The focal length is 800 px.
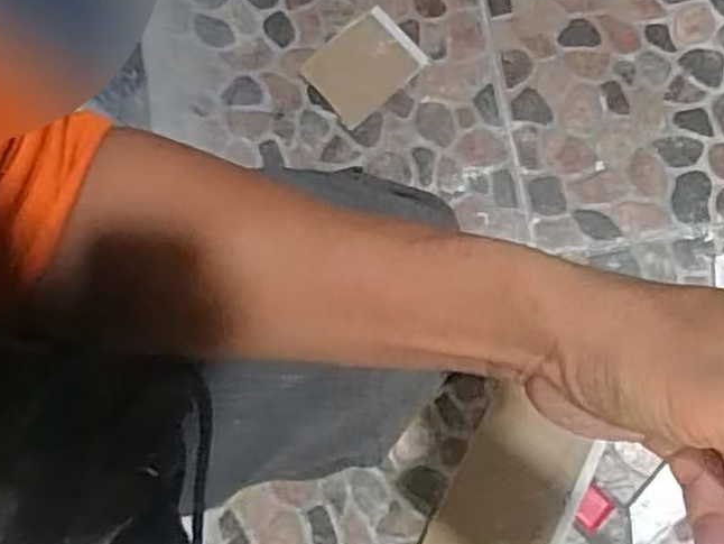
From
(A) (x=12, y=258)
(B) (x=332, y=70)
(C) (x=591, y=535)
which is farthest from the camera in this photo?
(B) (x=332, y=70)

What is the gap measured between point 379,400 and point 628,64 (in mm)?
483

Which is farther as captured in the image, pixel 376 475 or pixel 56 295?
pixel 376 475

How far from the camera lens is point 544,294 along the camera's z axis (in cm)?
29.1

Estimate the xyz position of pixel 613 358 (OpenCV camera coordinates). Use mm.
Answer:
(87, 29, 275)

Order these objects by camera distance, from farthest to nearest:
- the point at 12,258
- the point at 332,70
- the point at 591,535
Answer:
1. the point at 332,70
2. the point at 591,535
3. the point at 12,258

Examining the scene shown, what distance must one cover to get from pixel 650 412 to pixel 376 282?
0.363ft

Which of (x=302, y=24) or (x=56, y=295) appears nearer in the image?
(x=56, y=295)

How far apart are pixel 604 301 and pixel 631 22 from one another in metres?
0.563

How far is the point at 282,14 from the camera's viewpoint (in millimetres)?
771

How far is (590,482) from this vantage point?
678 millimetres

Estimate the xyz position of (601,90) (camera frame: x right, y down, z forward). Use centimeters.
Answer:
(23.0, -17.5, 73.9)

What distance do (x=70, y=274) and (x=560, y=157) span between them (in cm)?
52.9

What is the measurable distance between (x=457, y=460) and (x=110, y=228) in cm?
46.3

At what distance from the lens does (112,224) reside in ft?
1.062

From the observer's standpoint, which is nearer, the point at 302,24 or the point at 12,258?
the point at 12,258

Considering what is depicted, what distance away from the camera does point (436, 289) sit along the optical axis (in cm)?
30.8

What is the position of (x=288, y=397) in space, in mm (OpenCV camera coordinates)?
(-36, 61, 414)

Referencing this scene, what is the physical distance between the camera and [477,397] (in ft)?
2.342

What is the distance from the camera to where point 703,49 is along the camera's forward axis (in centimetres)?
73.7

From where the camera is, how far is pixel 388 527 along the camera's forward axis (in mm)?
710

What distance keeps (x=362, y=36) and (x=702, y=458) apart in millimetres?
563

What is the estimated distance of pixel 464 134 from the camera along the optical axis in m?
0.748
